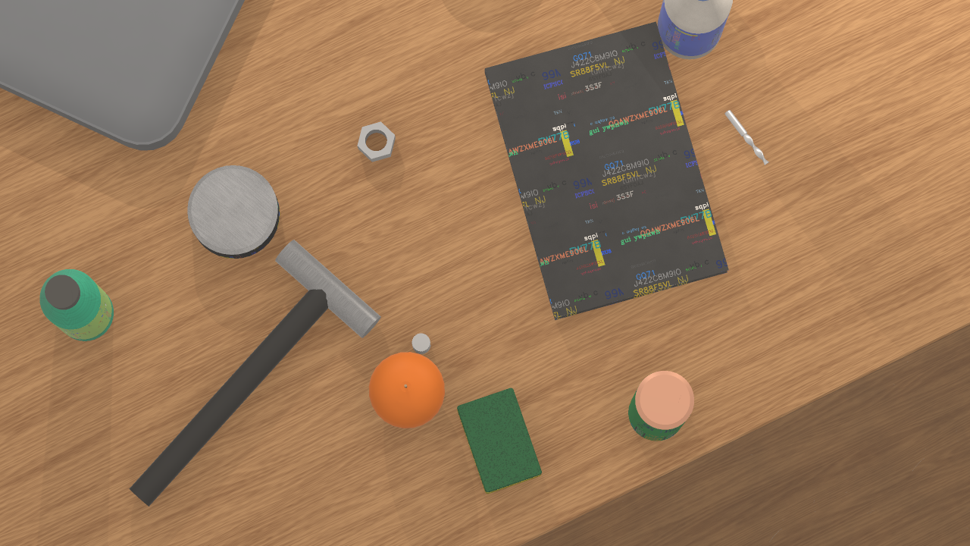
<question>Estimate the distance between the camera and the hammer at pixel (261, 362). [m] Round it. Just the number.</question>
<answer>2.7</answer>
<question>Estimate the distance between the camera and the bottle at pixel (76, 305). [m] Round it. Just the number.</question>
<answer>2.6</answer>
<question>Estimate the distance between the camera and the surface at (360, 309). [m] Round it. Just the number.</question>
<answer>2.7</answer>
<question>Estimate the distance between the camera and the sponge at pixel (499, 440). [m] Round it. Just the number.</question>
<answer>2.7</answer>
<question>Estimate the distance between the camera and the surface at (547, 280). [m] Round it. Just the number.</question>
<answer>2.7</answer>
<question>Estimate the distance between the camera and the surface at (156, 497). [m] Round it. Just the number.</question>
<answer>2.7</answer>
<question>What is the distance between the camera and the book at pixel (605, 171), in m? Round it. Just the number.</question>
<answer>2.7</answer>
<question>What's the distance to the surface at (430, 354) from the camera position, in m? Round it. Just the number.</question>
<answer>2.7</answer>
